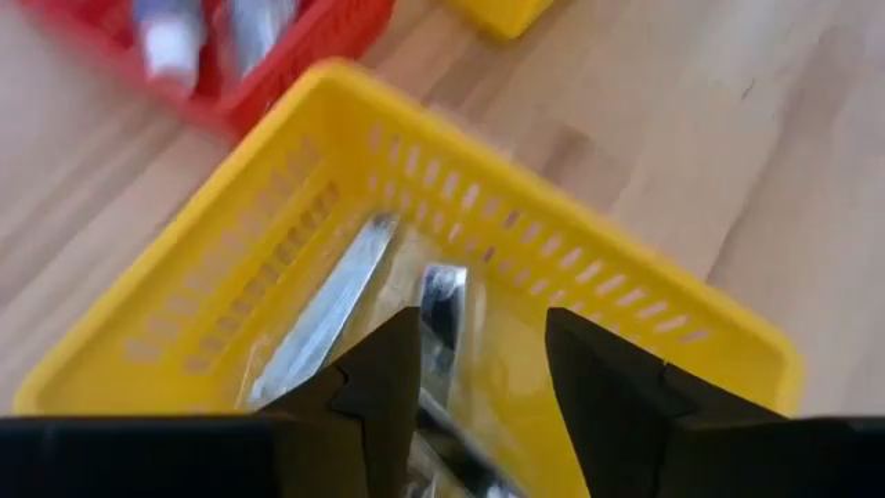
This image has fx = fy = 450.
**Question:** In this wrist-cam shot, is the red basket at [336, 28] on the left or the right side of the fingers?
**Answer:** left

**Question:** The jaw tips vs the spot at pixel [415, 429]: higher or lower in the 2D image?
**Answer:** higher

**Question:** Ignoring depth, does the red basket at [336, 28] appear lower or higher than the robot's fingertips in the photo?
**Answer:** higher

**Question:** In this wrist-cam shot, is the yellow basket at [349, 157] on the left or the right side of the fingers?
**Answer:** left

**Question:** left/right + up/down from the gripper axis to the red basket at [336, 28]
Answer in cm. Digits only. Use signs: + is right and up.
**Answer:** -4.7, 7.5

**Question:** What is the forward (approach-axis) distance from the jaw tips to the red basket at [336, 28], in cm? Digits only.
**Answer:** 6.9

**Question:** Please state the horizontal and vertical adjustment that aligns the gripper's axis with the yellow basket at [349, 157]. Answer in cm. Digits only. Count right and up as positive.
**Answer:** -4.3, 3.5

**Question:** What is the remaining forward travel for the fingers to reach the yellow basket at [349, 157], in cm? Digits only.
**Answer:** 5.4

